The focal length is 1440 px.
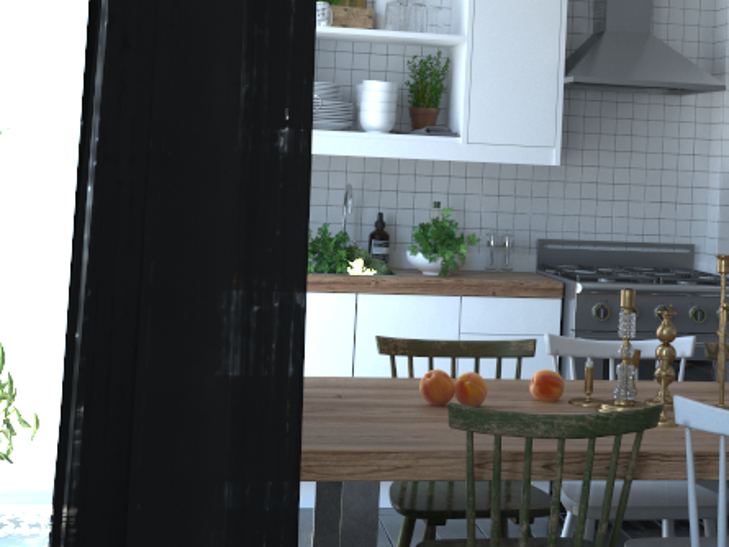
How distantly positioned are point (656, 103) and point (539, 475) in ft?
11.0

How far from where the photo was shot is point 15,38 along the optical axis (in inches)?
90.4

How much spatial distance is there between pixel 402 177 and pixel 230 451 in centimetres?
565

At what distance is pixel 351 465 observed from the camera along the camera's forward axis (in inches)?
120

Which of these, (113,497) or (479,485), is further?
(479,485)

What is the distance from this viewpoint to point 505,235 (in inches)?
236

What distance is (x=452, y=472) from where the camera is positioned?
3063mm

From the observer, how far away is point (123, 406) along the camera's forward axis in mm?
289

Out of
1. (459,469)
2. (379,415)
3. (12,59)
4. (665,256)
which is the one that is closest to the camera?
(12,59)

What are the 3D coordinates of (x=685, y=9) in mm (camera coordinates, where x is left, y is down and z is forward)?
(-1390, -1142, 6095)

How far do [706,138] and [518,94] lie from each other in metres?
1.02

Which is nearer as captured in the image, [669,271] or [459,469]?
[459,469]

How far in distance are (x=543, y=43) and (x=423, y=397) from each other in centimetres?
240

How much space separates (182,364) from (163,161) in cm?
5

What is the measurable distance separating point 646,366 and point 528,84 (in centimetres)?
119

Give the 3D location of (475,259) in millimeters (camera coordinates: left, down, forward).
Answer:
(-467, -58, 6068)

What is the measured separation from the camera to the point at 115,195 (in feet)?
0.92

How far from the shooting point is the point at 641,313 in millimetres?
5499

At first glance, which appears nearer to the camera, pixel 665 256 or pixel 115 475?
pixel 115 475

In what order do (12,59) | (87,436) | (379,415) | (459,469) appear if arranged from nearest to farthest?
(87,436), (12,59), (459,469), (379,415)

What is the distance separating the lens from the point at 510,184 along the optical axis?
19.9 ft

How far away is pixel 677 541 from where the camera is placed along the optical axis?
348 cm

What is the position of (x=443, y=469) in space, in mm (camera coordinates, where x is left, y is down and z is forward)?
(-166, 402, 3059)
